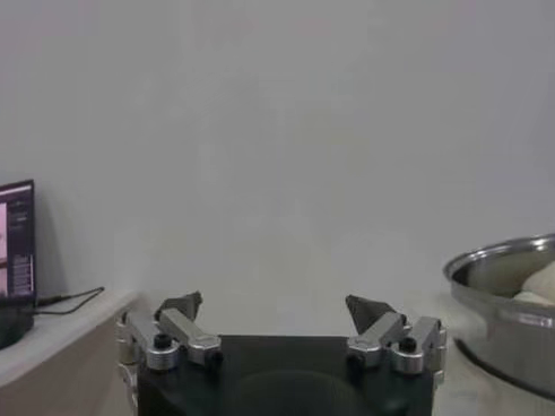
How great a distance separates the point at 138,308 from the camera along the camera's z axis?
2.414 feet

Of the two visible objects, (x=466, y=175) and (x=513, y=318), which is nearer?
(x=513, y=318)

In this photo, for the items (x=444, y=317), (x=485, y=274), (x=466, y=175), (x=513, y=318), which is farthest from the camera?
(x=466, y=175)

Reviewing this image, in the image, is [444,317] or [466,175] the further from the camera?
[466,175]

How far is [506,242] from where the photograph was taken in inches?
19.08

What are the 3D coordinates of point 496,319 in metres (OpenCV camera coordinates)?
(0.181, 0.092, 0.313)

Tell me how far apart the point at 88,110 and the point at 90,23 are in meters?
0.175

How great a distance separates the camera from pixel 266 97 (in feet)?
2.289

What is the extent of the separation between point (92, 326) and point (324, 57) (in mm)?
607

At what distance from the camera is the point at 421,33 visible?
66.3 cm

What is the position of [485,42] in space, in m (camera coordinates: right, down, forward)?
(0.356, -0.284, 0.650)

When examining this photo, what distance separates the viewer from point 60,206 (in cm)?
75.2

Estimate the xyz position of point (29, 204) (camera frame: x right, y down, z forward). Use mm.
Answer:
(-495, -8, 716)

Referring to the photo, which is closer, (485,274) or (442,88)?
(485,274)

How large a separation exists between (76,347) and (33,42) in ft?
2.104

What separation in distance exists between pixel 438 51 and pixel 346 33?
16.2 centimetres

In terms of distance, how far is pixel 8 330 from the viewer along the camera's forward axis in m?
0.485

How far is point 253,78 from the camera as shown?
2.296 ft

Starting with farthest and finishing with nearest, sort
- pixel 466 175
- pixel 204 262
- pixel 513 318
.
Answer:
pixel 204 262
pixel 466 175
pixel 513 318

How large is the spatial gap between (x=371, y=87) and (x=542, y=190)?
1.098 feet

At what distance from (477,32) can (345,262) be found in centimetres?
46.0

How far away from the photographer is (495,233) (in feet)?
2.155

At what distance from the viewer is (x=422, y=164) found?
2.194 feet
